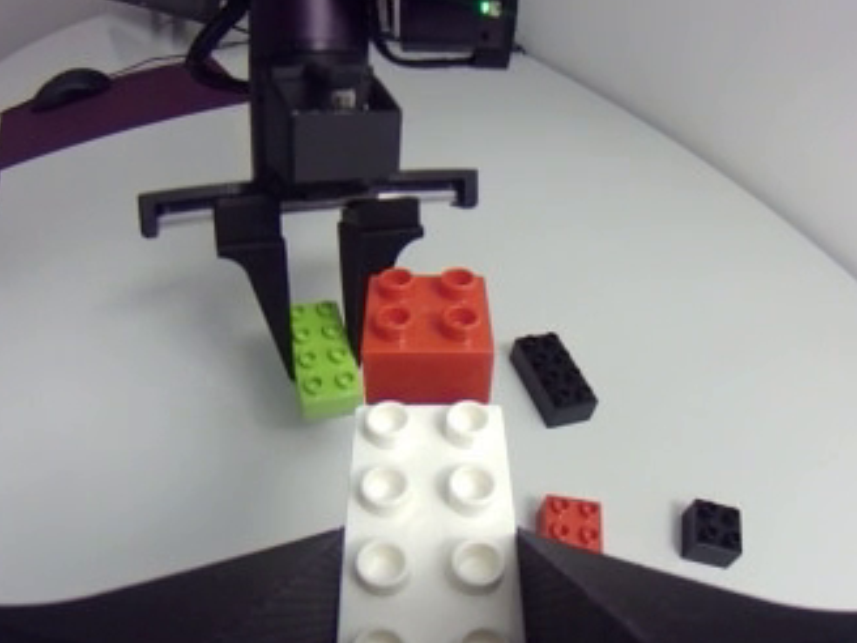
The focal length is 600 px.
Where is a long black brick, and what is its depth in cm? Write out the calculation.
Pixel: (555, 372)
Edge pixels: (528, 335), (577, 422)
Size in the image = √((577 − 528)² + (422 − 335)²) = 100 px
True size ≈ 6.5 cm
Distance = focal length × true size ÷ size in the image = 600 × 6.5 ÷ 100 = 39.0 cm
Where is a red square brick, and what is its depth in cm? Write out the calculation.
Pixel: (429, 338)
Edge pixels: (364, 335), (492, 335)
Size in the image = 492 − 364 = 128 px
True size ≈ 3.3 cm
Distance = focal length × true size ÷ size in the image = 600 × 3.3 ÷ 128 = 15.5 cm
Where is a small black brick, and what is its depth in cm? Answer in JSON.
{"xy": [711, 529], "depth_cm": 30.2}
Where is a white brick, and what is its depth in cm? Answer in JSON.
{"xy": [432, 563], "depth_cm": 10.6}
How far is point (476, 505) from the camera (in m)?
0.111
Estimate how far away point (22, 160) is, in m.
0.541
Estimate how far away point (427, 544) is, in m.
0.109
